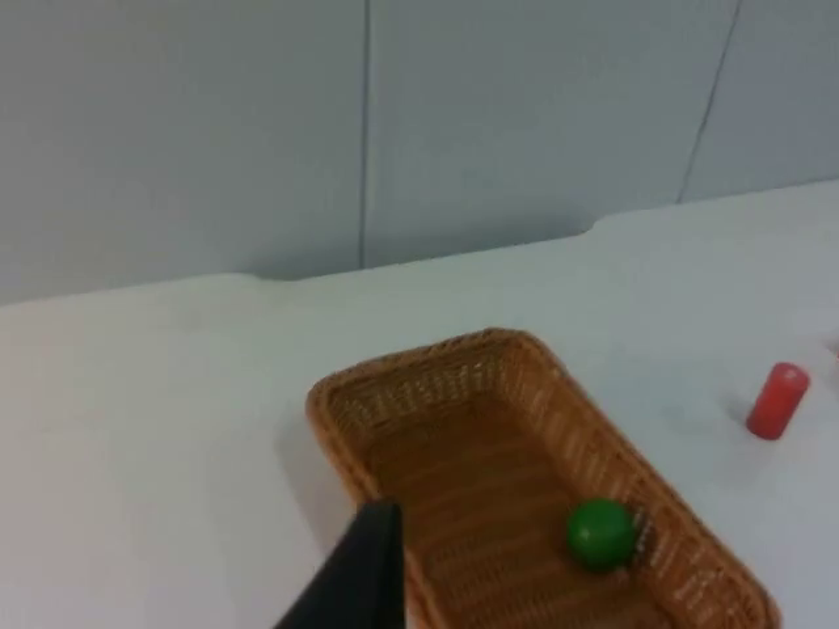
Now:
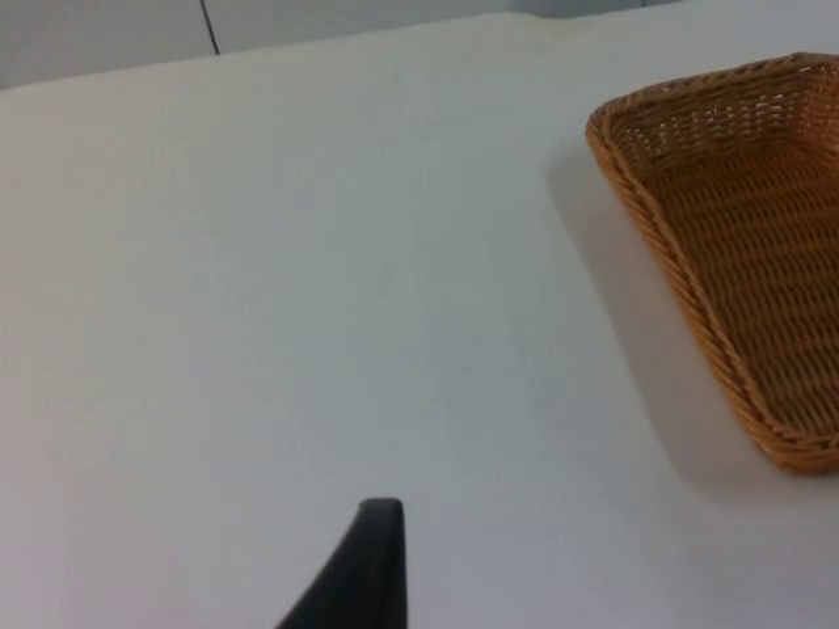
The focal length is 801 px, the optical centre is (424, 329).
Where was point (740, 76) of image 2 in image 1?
[442, 351]
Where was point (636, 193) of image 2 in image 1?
[354, 474]
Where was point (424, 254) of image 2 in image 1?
[140, 549]
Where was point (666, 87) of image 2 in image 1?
[379, 361]
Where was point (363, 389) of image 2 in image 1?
out of view
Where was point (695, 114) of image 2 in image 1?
[407, 385]
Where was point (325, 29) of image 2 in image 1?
[38, 292]
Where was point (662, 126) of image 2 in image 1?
[379, 397]
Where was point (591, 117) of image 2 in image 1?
[310, 394]
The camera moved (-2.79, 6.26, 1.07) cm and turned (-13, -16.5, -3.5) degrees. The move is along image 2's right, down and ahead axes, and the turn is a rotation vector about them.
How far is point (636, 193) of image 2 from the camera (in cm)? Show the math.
Same point in image 1: (354, 474)
Lens distortion: small
With the camera's turn undone = (354, 474) rotated by (13, 16.5, 3.5) degrees = (584, 293)
Parallax in y = 293 - 193 = 100 px
Pixels from centre = 293 - 329 = -36 px
Depth = (focal length * move down - pixels from centre * move ahead) / parallax = (801 * 6.26 - (-36) * 1.07) / 100 = (5014.26 - (-38.52)) / 100 = 5052.78 / 100 = 50.5 cm
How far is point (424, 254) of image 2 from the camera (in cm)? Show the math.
Same point in image 1: (140, 549)
Lens distortion: small
With the camera's turn undone = (140, 549) rotated by (13, 16.5, 3.5) degrees = (381, 345)
Parallax in y = 345 - 254 = 91 px
Pixels from centre = 345 - 329 = 16 px
Depth = (focal length * move down - pixels from centre * move ahead) / parallax = (801 * 6.26 - 16 * 1.07) / 91 = (5014.26 - 17.12) / 91 = 4997.14 / 91 = 54.9 cm
